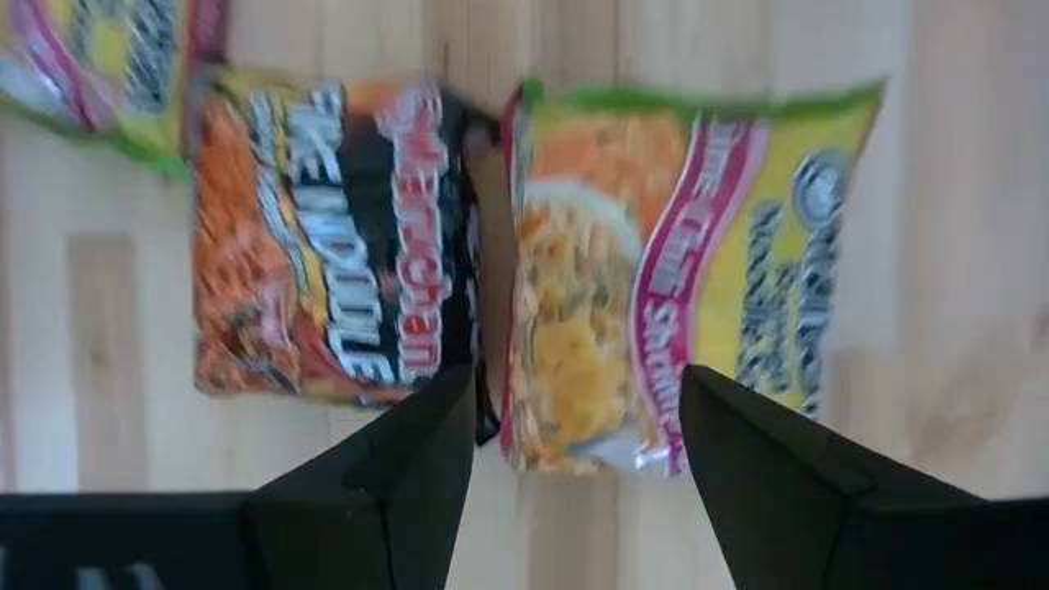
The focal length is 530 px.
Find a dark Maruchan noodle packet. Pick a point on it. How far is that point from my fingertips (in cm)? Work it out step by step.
Where the fingertips would meet: at (585, 390), depth ≈ 10.9 cm
Dark Maruchan noodle packet: at (336, 236), depth ≈ 16.7 cm
Ahead = object depth − fingertip depth = 16.7 − 10.9 = 5.8 cm
Right of the fingertips ≈ -7.3 cm
Down from the fingertips ≈ -3.8 cm
Total distance = √(ahead² + right² + down²) = √(5.8² + (-7.3)² + (-3.8)²) = 10.1 cm
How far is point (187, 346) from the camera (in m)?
0.236
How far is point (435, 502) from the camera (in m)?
0.076
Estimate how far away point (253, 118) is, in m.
0.172
